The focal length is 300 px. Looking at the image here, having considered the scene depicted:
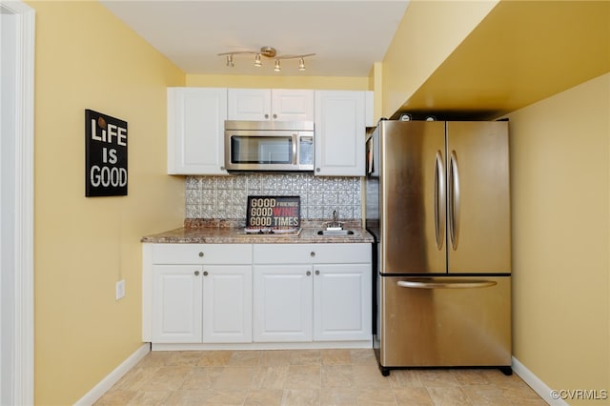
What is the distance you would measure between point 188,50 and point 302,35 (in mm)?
995

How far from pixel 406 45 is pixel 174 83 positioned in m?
2.06

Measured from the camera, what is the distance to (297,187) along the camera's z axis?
303 cm

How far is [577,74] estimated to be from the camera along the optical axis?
4.82 ft

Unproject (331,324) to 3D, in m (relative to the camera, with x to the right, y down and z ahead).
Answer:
(0.21, 0.96, 2.36)

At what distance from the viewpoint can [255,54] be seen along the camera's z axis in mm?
2523

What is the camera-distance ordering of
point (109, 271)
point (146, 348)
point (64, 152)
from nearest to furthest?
point (64, 152)
point (109, 271)
point (146, 348)

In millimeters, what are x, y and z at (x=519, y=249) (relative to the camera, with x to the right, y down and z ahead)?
(1474, 317, 2059)

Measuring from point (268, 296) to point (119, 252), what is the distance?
1.10 metres

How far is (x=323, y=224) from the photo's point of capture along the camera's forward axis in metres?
3.01

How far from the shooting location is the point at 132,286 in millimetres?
2217

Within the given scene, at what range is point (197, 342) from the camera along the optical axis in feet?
7.71

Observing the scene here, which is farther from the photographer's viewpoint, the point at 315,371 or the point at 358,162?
the point at 358,162

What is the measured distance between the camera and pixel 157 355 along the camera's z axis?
2326 mm

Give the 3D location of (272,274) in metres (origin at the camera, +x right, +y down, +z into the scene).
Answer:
(-0.26, 0.56, 2.36)

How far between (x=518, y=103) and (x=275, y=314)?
7.38 ft

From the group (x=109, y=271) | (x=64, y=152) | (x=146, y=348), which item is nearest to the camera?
(x=64, y=152)

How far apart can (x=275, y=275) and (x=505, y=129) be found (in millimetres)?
1935

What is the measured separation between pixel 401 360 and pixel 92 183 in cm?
226

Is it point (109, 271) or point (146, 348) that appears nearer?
point (109, 271)

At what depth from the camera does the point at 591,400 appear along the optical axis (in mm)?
1522

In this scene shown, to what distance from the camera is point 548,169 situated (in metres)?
1.80

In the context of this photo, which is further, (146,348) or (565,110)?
(146,348)
